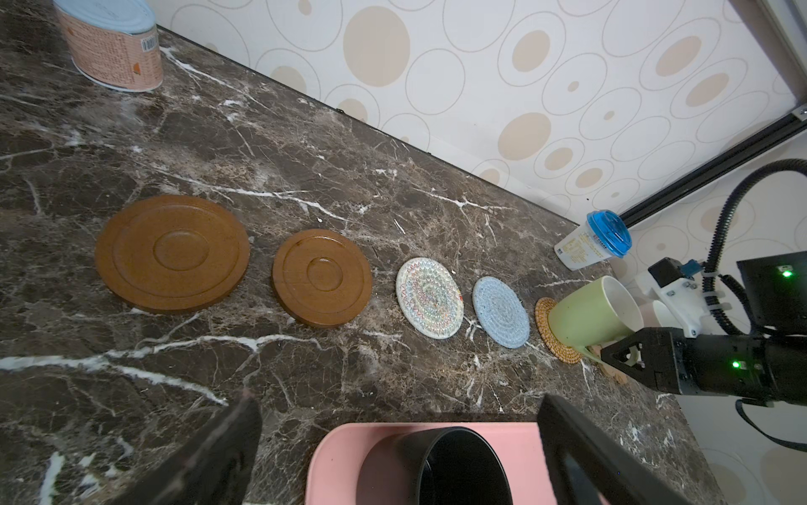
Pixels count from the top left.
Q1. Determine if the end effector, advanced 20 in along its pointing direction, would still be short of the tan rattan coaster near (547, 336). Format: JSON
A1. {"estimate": false}

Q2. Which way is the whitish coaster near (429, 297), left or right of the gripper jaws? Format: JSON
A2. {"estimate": "right"}

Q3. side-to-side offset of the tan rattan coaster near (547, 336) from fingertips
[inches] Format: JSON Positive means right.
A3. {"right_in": 9.4}

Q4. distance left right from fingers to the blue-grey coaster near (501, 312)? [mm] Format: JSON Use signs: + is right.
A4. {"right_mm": 153}

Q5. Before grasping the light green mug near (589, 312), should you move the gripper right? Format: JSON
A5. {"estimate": true}

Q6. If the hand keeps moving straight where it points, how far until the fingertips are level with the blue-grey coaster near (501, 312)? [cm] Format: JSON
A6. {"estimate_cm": 28.0}

